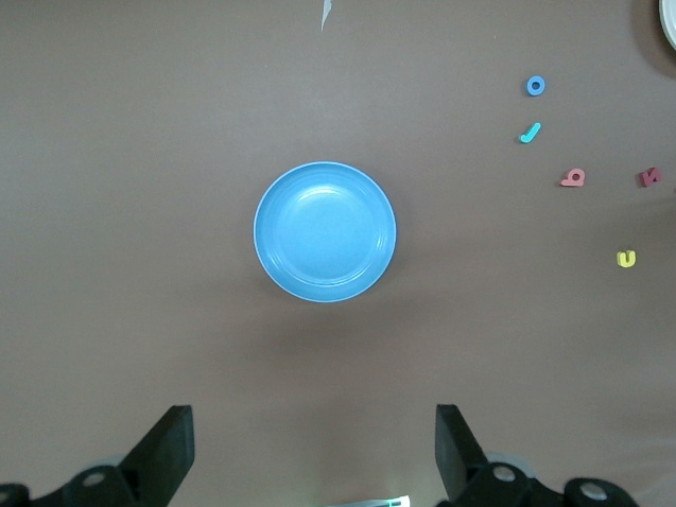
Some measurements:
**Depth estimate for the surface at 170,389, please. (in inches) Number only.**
25.1

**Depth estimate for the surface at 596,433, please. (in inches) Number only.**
26.4

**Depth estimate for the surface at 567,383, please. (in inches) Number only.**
25.7

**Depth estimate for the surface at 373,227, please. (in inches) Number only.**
23.1

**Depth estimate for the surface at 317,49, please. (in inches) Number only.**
21.6

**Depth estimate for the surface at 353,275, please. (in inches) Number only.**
23.5

